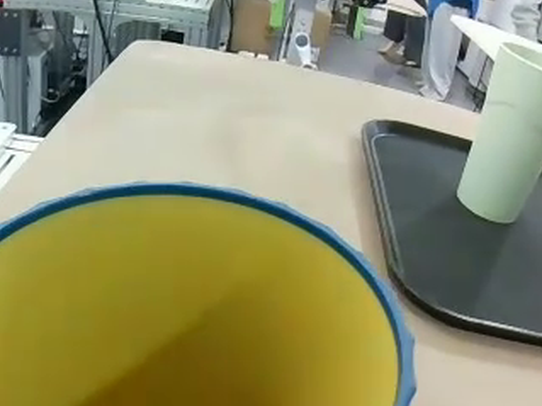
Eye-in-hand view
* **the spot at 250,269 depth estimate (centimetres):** 13.0
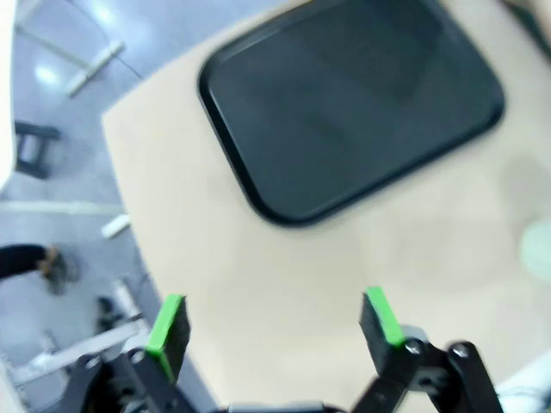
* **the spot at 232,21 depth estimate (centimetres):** 133.1
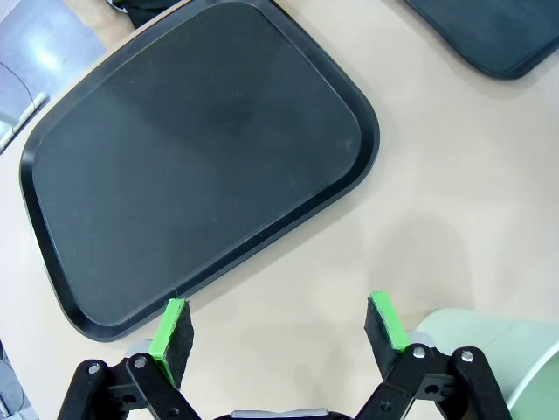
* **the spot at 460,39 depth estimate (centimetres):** 25.7
